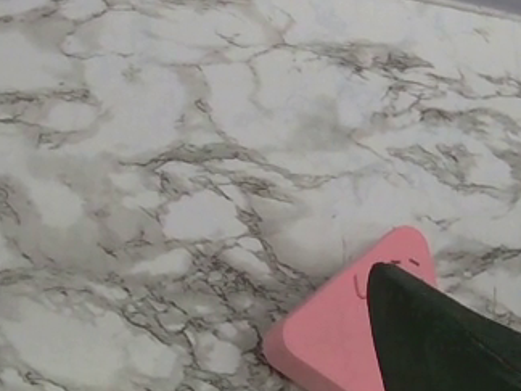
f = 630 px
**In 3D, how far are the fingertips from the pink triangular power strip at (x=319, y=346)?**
23.8 centimetres

